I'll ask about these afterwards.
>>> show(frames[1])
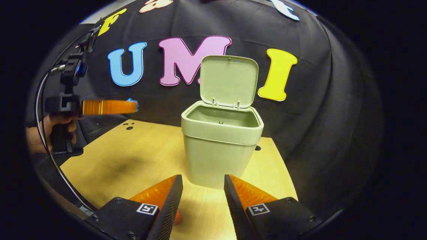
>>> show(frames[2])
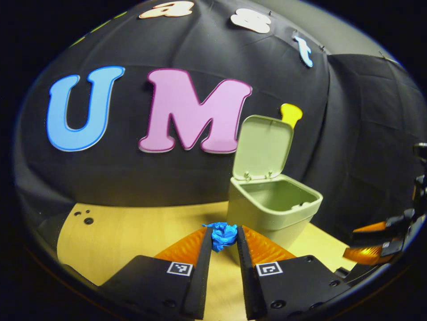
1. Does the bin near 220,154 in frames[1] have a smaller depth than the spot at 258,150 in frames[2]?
Yes.
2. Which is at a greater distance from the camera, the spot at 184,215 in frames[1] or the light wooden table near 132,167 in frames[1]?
The light wooden table near 132,167 in frames[1].
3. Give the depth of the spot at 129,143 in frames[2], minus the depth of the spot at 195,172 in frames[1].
5.8 cm.
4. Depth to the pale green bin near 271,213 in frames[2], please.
20.8 cm.
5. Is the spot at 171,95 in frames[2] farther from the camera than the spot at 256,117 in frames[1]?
Yes.
